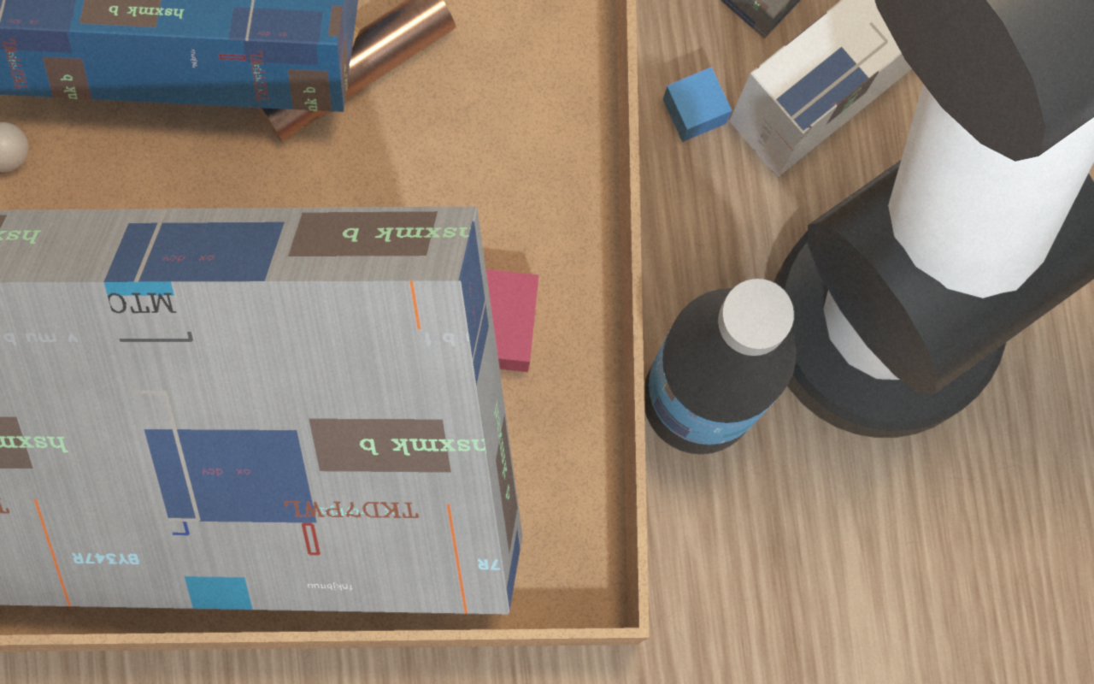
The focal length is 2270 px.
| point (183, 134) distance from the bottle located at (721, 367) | 34.8 centimeters |
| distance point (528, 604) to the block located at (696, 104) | 27.4 centimeters |
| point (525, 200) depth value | 119.7 centimeters |
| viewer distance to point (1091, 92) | 70.9 centimeters |
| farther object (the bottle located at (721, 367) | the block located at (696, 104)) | the block |
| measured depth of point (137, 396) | 100.9 centimeters |
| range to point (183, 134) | 119.6 centimeters |
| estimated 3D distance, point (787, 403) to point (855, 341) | 8.0 centimeters |
